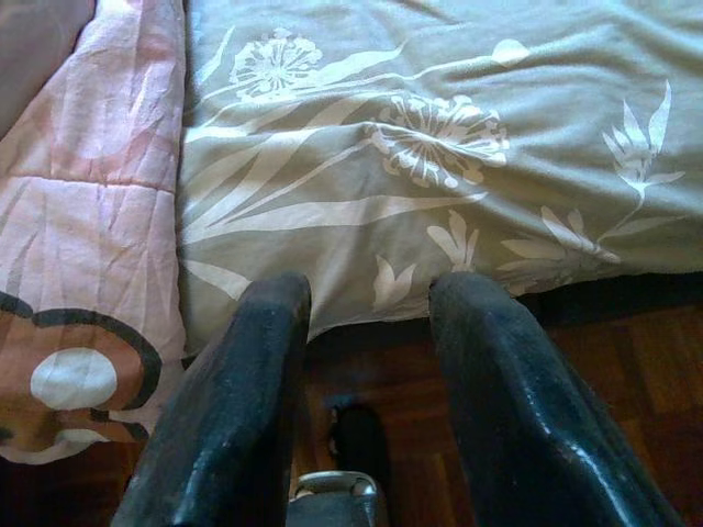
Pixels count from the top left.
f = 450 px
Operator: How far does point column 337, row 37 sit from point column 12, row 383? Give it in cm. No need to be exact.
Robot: 28
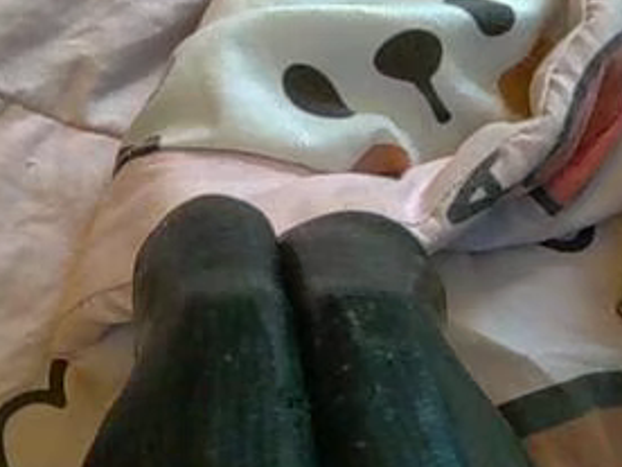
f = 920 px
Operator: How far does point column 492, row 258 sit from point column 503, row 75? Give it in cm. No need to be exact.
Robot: 6
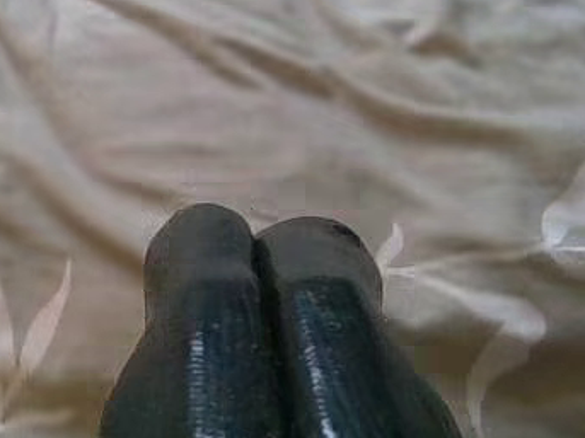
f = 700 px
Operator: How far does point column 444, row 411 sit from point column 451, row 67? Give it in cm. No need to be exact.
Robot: 29
